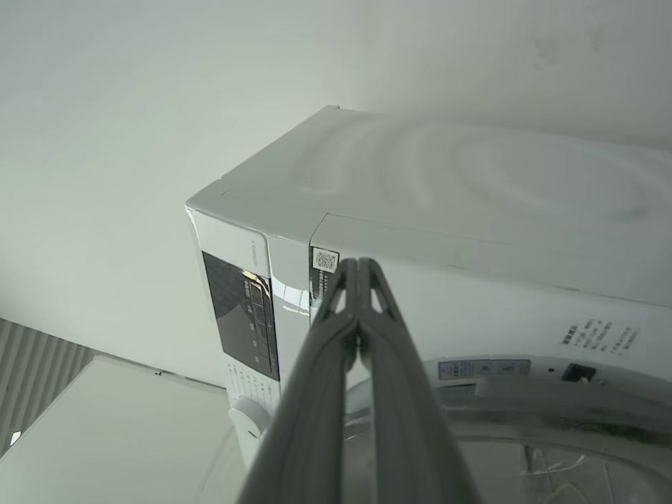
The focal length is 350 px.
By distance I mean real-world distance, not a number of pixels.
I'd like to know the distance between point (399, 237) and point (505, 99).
579 millimetres.
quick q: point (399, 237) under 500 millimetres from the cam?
Yep.
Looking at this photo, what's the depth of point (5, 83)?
891 millimetres.
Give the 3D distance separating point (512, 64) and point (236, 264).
673 millimetres.
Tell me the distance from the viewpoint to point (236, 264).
345 millimetres.
